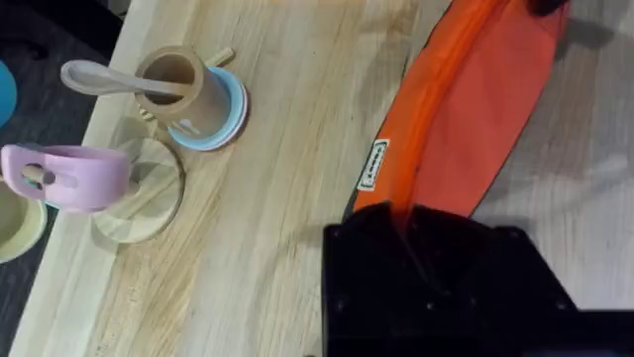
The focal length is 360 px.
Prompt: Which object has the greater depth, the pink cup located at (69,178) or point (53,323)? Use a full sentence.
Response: Comparing how far the pink cup located at (69,178) and point (53,323) are from the camera, the farther is point (53,323).

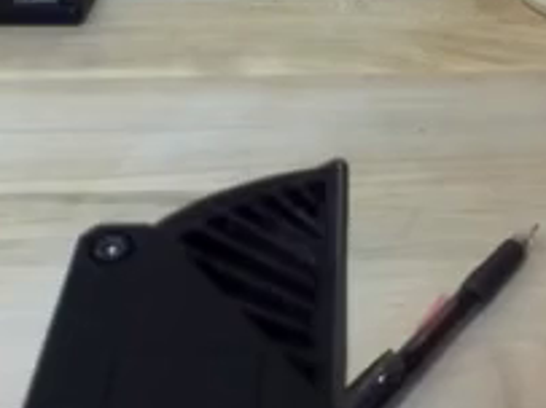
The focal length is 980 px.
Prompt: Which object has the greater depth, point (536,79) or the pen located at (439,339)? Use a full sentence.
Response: Comparing how far point (536,79) and the pen located at (439,339) are from the camera, the farther is point (536,79).

